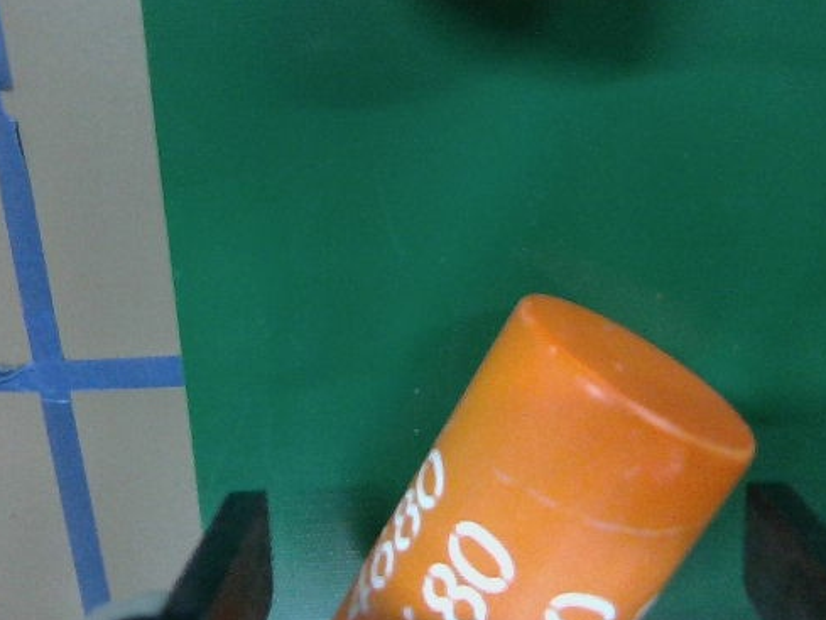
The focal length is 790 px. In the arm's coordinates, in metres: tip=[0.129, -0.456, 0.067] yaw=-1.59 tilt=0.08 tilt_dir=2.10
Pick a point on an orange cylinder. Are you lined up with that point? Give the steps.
Orange cylinder: at (585, 460)
Spot straight below the gripper: (502, 505)
Gap right in the picture ≈ 0.012 m
Gap up in the picture ≈ 0.029 m
Picture right, in the arm's axes = (cos(yaw), sin(yaw)) = (cos(-1.59), sin(-1.59)) = (-0.019, -1.000)
Picture up, in the arm's axes = (-sin(yaw), cos(yaw)) = (1.000, -0.019)
Move = gap right · picture right + gap up · picture up = 0.012 · (-0.019, -1.000) + 0.029 · (1.000, -0.019) = (0.029, -0.013) m
Goal = tip + move = (0.129, -0.456) + (0.029, -0.013) = (0.158, -0.469) m
Distance to move = √(0.029² + (-0.013)²) = 0.032 m
Lined up (within 0.02 m)? 0.032 ≥ 0.02, so no
